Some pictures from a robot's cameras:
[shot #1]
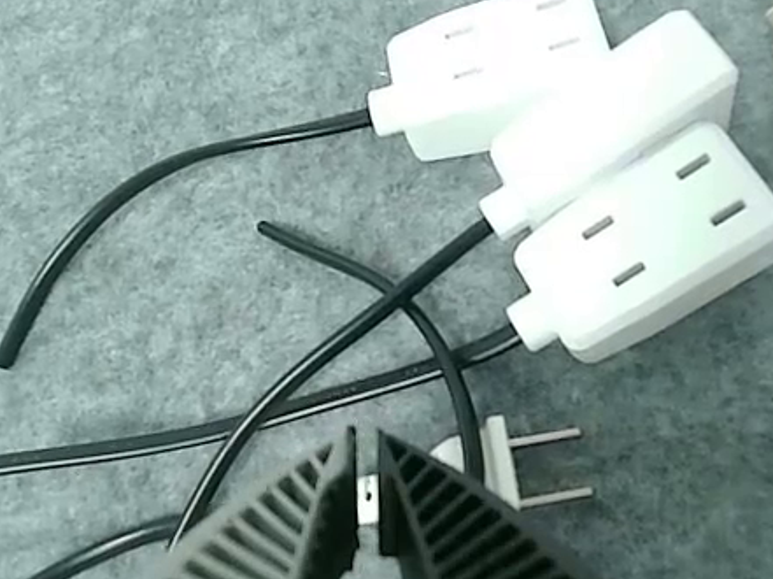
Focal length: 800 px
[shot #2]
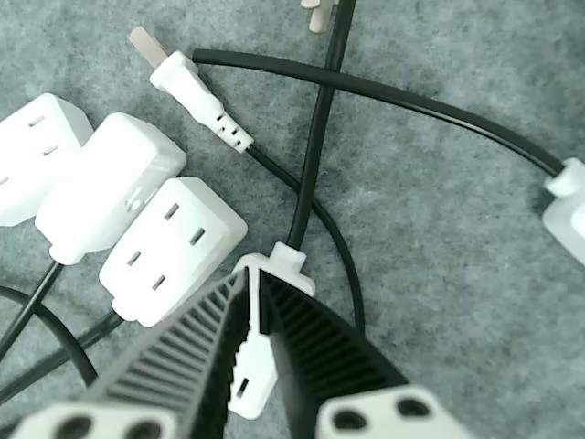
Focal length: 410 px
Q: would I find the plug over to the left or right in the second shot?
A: Left
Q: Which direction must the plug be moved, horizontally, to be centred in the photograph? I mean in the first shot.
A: Left
